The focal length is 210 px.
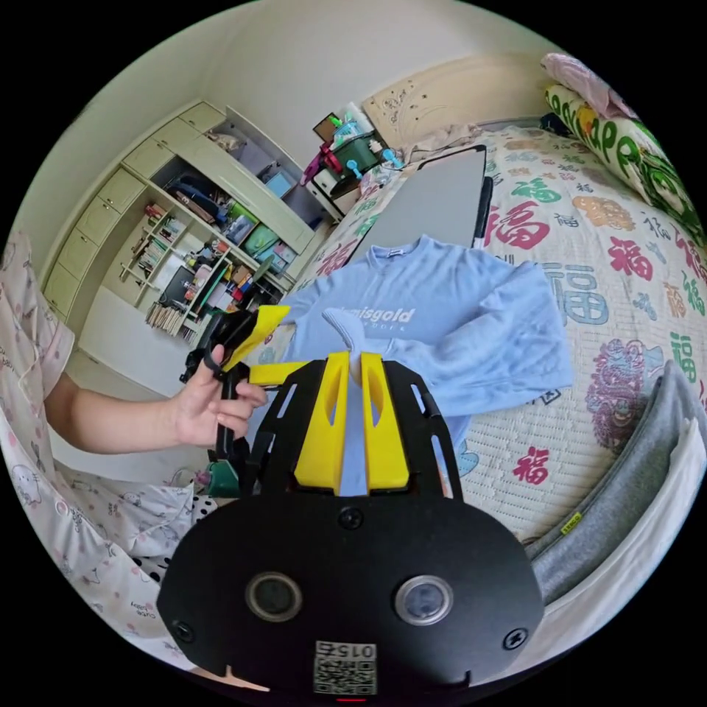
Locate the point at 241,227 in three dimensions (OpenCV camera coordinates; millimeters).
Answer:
(-1726, -2020, 2464)

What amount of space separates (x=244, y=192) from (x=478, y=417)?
362.4 centimetres

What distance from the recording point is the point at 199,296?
7.859 feet

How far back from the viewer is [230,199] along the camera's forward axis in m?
2.243

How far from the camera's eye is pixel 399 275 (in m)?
0.608

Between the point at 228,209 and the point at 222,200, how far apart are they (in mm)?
257

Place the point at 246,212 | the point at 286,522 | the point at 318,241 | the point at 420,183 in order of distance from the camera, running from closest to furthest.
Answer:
1. the point at 286,522
2. the point at 420,183
3. the point at 246,212
4. the point at 318,241

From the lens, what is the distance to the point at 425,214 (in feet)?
2.351

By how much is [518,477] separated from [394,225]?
3.311 feet

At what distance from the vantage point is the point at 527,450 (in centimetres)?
24.8

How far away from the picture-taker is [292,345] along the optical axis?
82.6 centimetres

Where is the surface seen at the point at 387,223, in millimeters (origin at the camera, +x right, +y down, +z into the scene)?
(160, -681, 887)

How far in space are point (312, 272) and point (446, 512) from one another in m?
1.327

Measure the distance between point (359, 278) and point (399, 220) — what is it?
40.1cm

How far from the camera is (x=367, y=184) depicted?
61.26 inches

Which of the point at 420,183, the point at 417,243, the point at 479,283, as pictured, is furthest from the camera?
the point at 420,183

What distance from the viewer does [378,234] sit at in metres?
0.878

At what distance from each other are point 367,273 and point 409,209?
1.557 ft

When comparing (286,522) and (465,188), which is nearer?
(286,522)

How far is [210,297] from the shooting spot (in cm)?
266.7

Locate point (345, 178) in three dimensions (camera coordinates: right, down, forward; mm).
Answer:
(-112, -2260, 1971)

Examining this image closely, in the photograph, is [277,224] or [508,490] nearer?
[508,490]

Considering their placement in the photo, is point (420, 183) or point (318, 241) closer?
point (420, 183)
